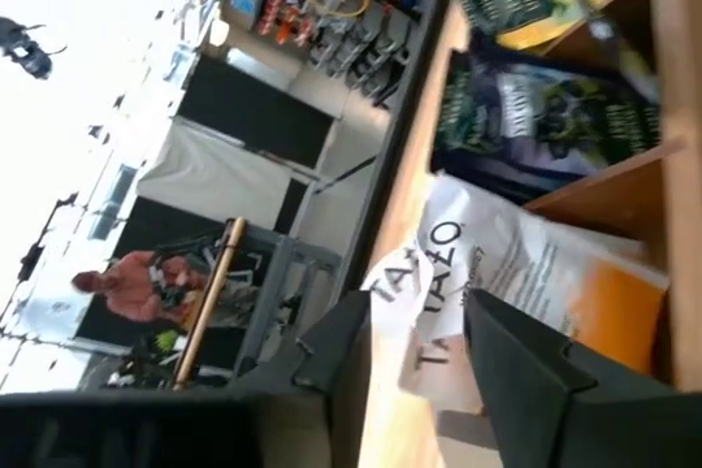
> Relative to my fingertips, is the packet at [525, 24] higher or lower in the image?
Higher.
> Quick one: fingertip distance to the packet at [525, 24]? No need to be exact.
142 mm.
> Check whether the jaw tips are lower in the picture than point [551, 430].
No.
